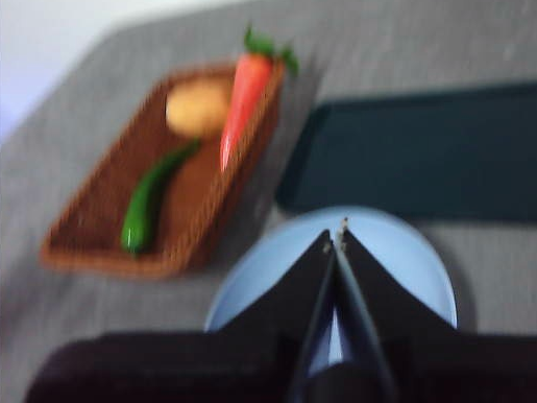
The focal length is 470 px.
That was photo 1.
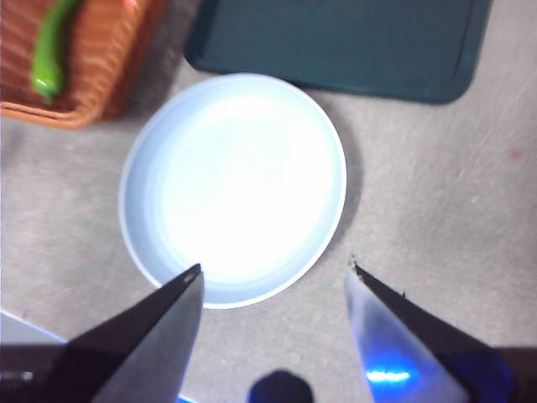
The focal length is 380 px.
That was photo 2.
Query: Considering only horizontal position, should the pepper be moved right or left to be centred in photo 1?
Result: right
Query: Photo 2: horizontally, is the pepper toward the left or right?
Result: left
